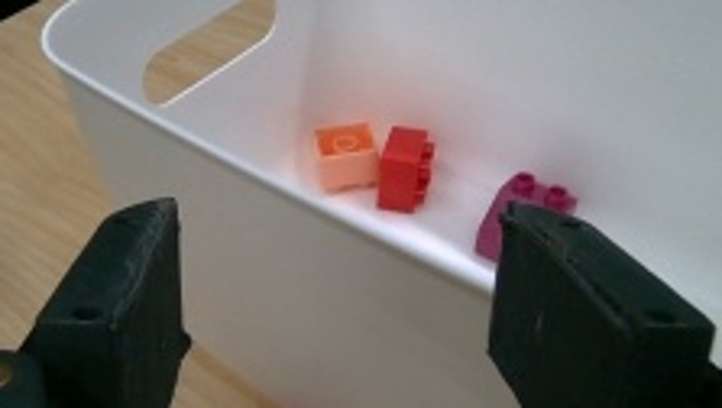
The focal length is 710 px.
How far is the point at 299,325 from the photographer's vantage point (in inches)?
8.47

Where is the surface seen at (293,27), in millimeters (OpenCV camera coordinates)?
(-34, -87, 349)

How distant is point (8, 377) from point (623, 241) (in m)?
0.32

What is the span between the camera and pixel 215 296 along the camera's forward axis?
24.9 cm

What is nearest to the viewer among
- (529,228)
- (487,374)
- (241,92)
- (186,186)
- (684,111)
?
(529,228)

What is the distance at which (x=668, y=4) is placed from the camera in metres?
0.28

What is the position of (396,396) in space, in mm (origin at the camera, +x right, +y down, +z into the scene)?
(10, 55, 202)

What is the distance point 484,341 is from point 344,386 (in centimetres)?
7.6

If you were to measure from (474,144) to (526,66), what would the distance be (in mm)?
54

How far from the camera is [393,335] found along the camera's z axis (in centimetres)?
18.1

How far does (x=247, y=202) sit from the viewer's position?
186mm

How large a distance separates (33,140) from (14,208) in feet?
0.21

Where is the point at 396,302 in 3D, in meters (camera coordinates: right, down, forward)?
(0.008, 0.024, 0.169)

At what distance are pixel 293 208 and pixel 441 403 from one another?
0.07 metres

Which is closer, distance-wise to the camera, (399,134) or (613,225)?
(613,225)

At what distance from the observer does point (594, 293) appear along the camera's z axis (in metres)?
0.08

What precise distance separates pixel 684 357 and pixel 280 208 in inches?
4.55

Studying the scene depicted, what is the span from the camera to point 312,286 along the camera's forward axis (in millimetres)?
192

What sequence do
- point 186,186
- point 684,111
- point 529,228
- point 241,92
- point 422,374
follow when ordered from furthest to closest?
1. point 241,92
2. point 684,111
3. point 186,186
4. point 422,374
5. point 529,228

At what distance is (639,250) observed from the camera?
1.105 feet

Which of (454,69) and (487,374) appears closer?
(487,374)

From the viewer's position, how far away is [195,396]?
0.29m
